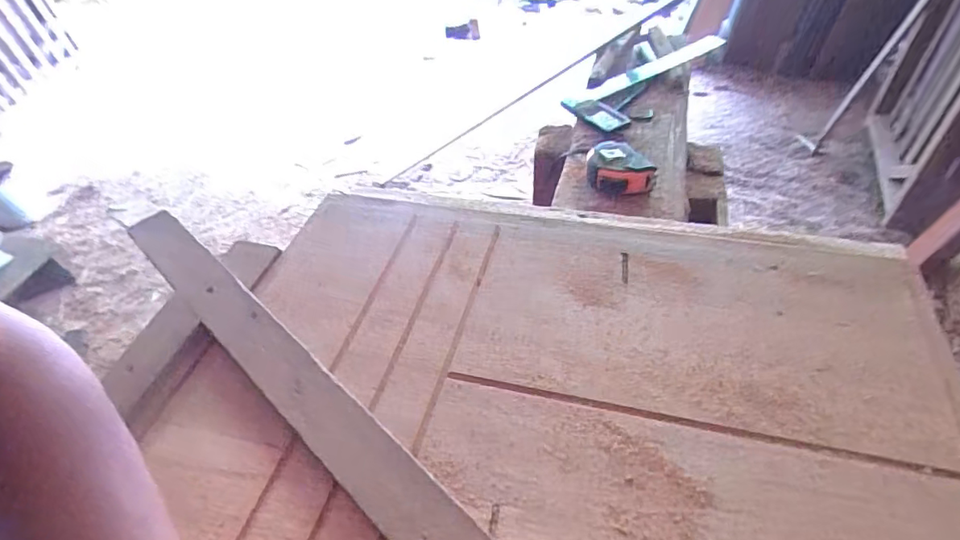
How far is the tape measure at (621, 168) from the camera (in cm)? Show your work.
Endpoints: (586, 168), (656, 168)
Actual size ≈ 8.9 cm
Size in pixels = 656 - 586 = 70 px
Focal length ≈ 530 px
Depth = focal length * actual size / size in pixels = 530 * 8.9 / 70 = 67.4 cm
